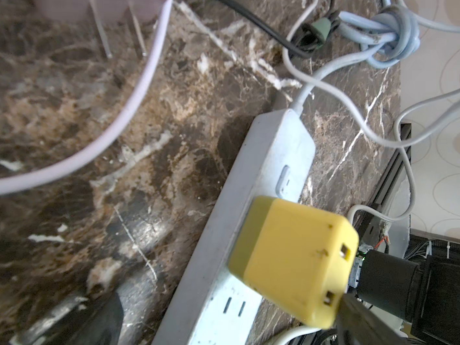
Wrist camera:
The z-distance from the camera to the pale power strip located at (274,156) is 12.5 centimeters.
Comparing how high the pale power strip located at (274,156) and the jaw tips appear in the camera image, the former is higher.
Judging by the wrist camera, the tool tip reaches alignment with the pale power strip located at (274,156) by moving up.
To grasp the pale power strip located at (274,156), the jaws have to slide right.
